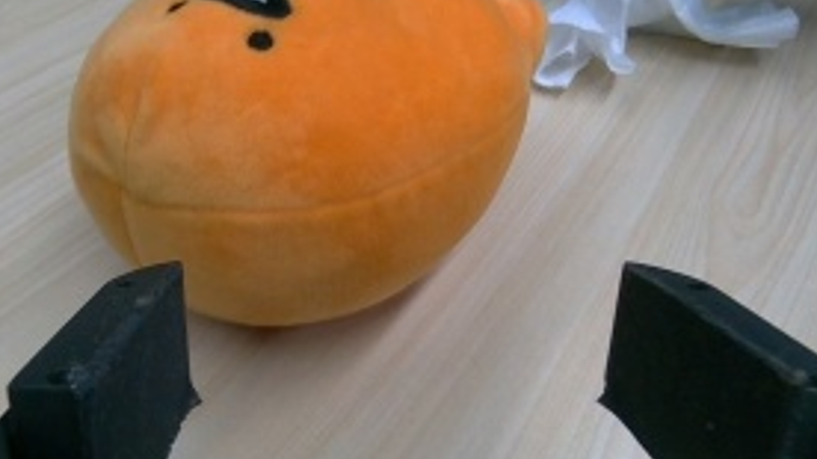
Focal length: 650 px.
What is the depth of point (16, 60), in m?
0.310
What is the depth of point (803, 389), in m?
0.066
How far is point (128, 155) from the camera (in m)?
0.150
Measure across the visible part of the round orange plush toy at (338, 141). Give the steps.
Actual size ≈ 11.0 cm
Edge pixels: (104, 36), (484, 207)
Size in pixels = √((484 − 104)² + (207 − 36)²) = 417 px
